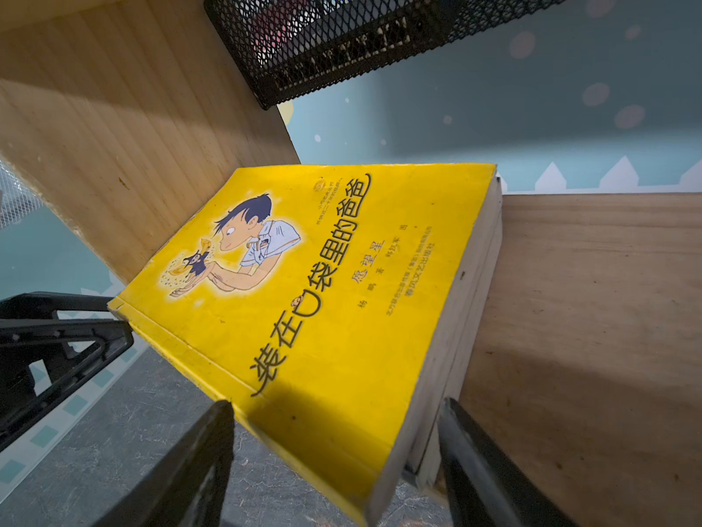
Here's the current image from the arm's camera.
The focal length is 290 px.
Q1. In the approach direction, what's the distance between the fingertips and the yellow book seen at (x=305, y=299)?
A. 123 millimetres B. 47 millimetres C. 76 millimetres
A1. B.

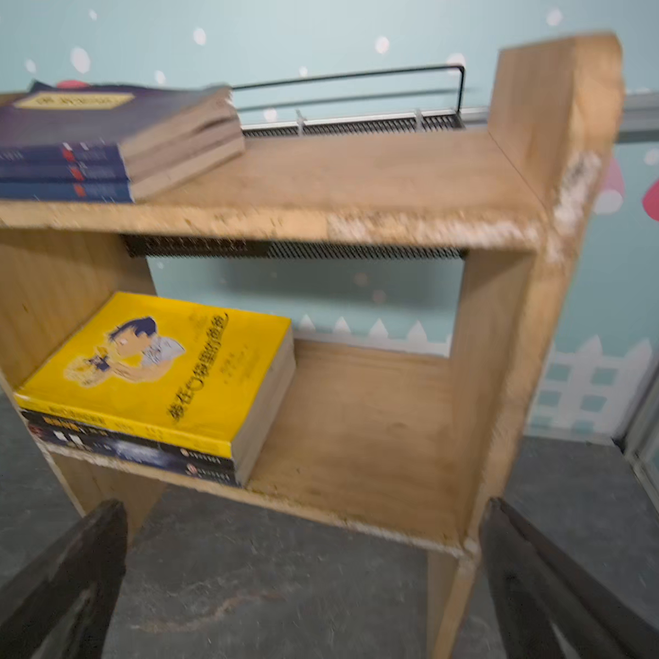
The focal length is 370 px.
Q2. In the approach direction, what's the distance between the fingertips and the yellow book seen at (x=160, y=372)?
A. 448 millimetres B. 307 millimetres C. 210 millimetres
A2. C.

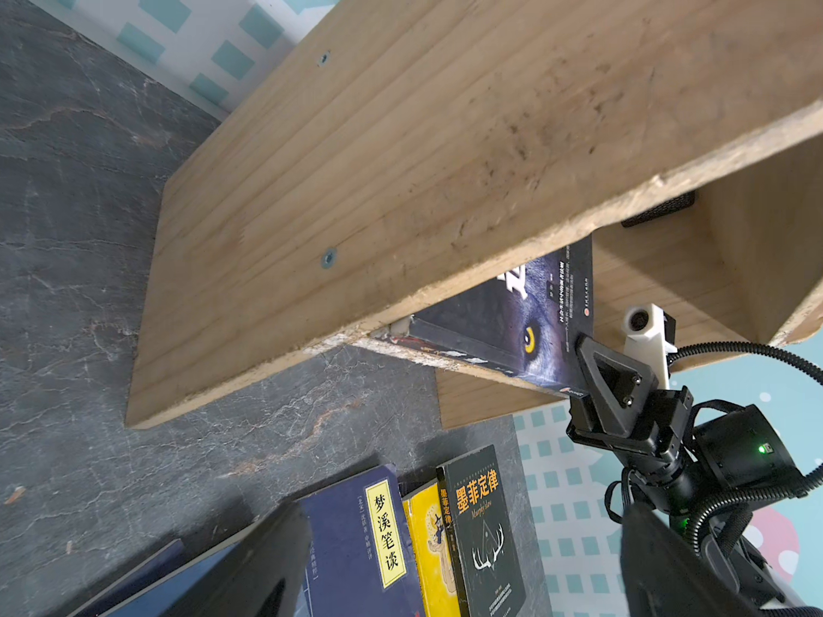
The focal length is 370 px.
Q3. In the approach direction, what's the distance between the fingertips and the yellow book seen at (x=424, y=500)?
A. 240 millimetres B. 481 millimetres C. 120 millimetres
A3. A.

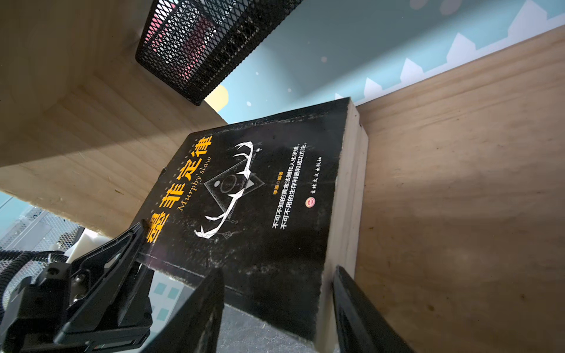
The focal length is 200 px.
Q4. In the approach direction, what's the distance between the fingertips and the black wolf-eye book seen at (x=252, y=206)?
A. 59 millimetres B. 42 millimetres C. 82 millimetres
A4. B.

